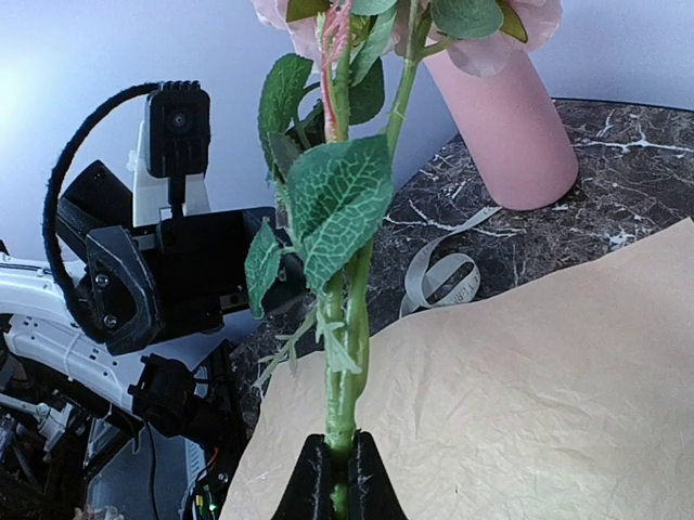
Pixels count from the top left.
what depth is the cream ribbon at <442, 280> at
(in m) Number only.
0.411

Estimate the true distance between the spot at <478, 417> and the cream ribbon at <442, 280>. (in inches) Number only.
6.8

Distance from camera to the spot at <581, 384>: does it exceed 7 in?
Yes

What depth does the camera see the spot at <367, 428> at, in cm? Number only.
34.4

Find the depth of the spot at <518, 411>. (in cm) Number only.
26.0

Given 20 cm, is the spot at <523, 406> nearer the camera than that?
No

